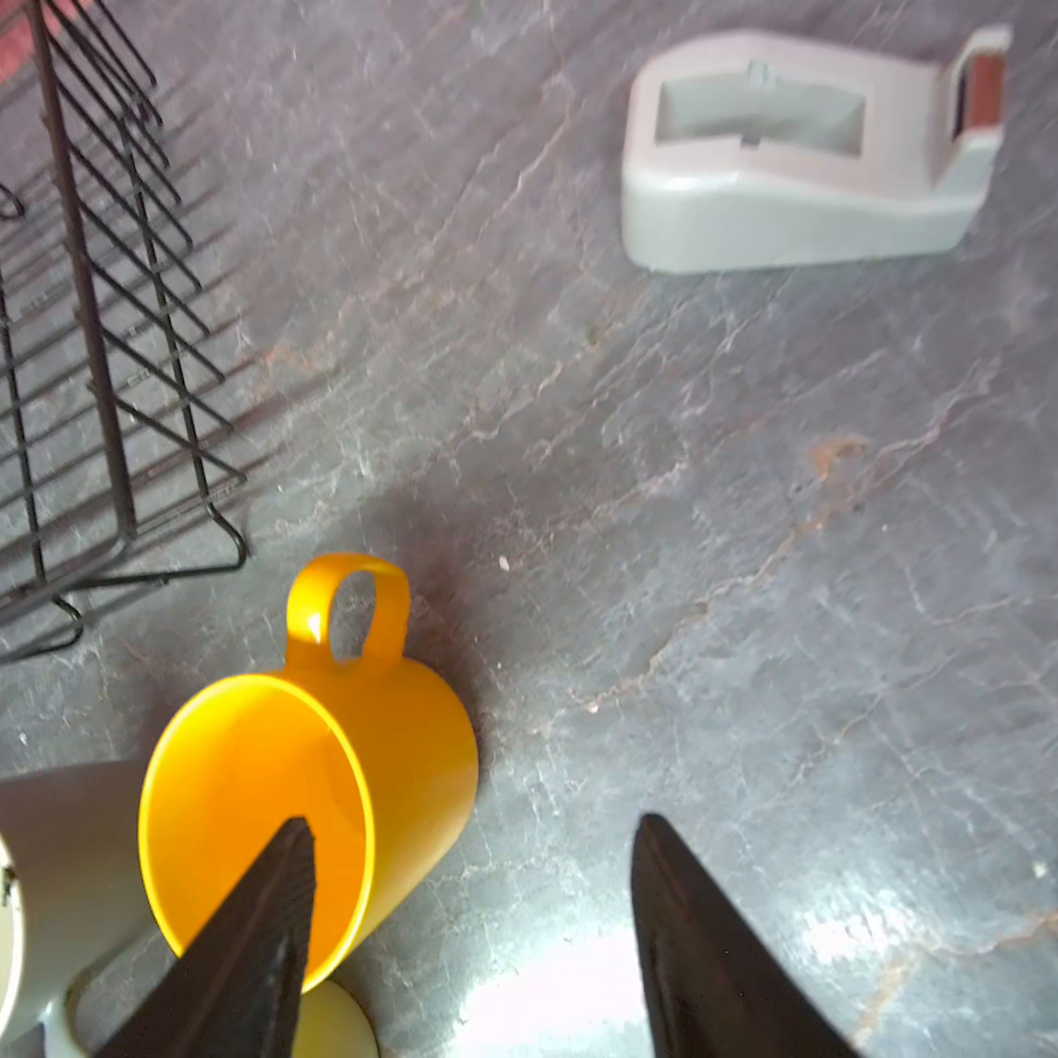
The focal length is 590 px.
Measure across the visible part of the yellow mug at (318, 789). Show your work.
Physical size ≈ 8.8 cm
Endpoints: (206, 689), (420, 879)
Apparent size = √((420 - 206)² + (879 - 689)²) = 286 px
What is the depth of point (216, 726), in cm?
19.5
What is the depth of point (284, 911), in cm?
7.5
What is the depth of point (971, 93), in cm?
18.0
